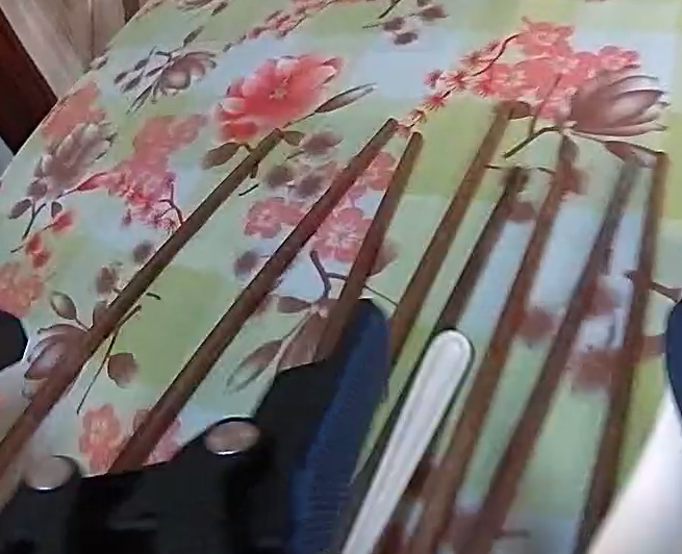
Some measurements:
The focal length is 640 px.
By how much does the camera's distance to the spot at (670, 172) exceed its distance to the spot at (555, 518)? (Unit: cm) 4.8
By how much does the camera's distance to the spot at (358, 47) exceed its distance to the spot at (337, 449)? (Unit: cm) 25.7
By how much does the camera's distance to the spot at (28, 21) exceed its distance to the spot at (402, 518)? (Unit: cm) 141.2
